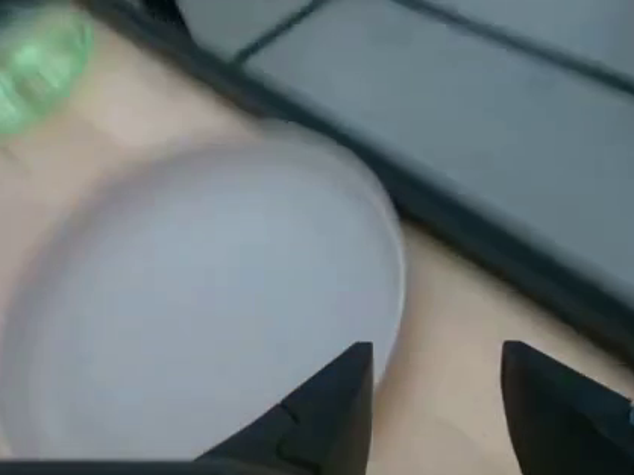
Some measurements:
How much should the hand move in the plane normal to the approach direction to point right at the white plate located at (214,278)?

0.096 m to the left, then 0.030 m down

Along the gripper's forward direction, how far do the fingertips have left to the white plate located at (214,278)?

0.130 m

